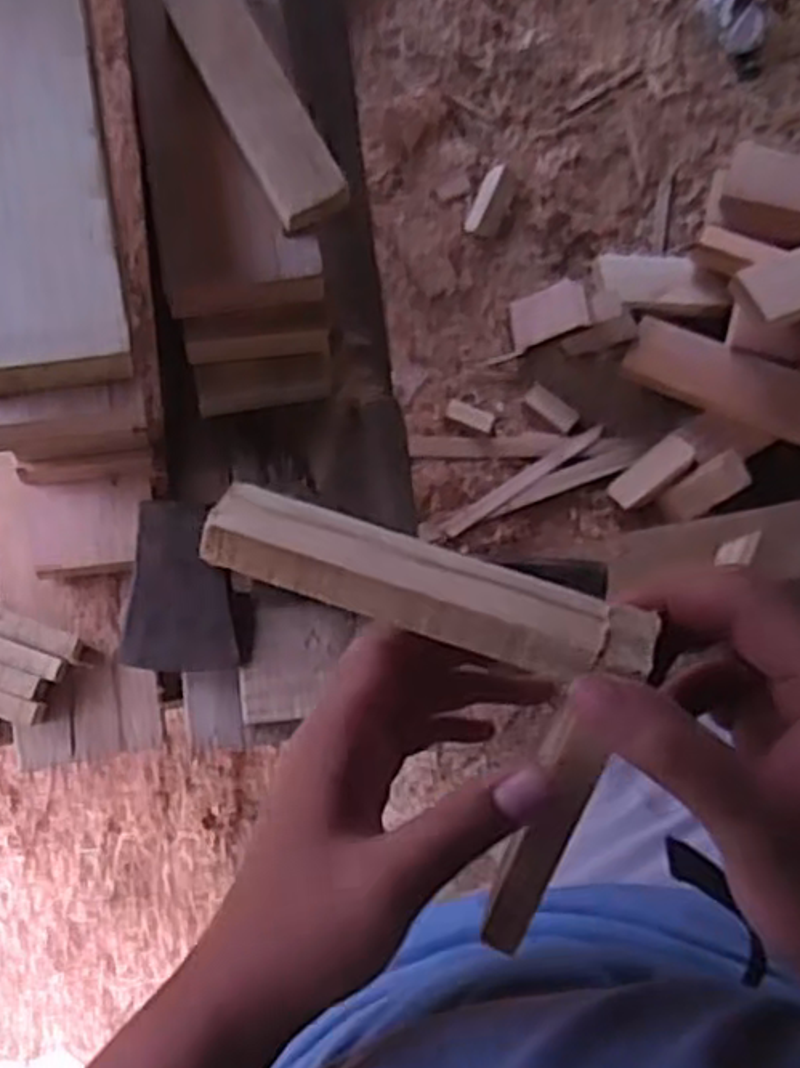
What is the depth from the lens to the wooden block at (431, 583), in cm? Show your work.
Edge pixels: (206, 520), (652, 664)
Real size parallel to the image plane ≈ 15.2 cm
Size in pixels = √((652 - 206)² + (664 - 520)²) = 469 px
Focal length ≈ 1030 px
Depth = focal length · real size / size in pixels = 1030 · 15.2 / 469 = 33.4 cm
